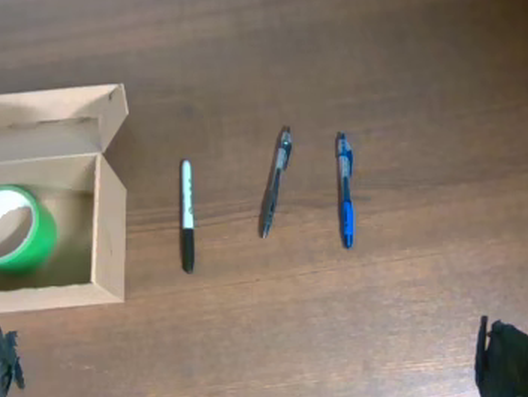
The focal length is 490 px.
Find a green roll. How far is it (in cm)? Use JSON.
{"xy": [3, 199], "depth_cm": 54.4}
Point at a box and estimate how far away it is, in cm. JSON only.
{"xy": [27, 140], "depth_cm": 54.5}
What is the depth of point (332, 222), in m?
0.557
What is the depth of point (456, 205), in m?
0.559
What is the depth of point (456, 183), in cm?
57.0
